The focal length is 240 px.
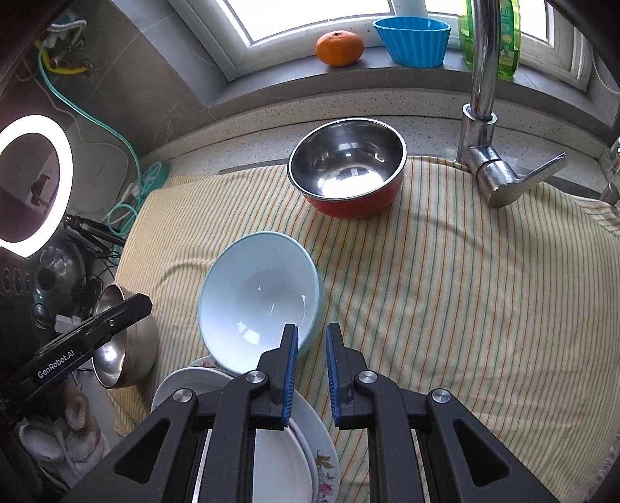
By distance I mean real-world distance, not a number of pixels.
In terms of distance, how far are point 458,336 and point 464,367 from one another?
0.089 ft

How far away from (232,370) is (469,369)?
18.3 centimetres

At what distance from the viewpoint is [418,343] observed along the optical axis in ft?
0.562

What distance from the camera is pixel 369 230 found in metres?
0.218

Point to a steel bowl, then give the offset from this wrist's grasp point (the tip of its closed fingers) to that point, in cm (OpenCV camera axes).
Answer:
[120,339], offset (-27.9, 6.8, 12.7)

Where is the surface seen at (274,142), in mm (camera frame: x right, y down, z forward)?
(-64, -219, 371)

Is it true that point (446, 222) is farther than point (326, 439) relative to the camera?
Yes

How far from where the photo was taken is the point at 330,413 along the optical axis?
17.6 cm

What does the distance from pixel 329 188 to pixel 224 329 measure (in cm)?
16.6

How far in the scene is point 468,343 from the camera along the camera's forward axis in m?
0.157

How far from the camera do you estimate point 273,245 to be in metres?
0.184

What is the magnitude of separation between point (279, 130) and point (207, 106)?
16.7 centimetres

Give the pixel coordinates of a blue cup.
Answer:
(412, 39)

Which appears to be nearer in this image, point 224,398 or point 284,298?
point 224,398

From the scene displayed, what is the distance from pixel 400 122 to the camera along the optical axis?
296 mm

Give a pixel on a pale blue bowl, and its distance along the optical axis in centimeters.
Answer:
(259, 294), 19.8 centimeters

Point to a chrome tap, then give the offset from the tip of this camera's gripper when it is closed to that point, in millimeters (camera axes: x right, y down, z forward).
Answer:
(480,116), offset (151, -173, 13)

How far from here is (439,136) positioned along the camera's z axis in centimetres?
26.6

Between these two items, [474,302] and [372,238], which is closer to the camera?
[474,302]

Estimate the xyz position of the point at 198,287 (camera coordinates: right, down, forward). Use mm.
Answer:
(-138, 23, 268)

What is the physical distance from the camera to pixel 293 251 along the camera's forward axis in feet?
0.573
